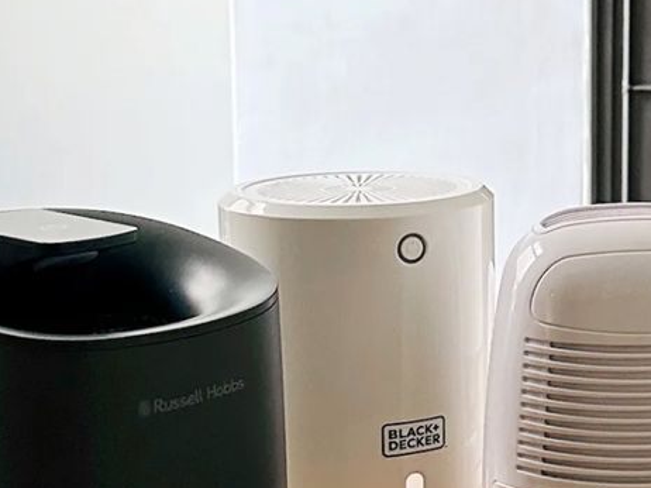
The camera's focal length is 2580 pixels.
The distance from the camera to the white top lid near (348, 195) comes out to 4.2 ft.
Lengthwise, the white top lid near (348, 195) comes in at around 0.4 ft.
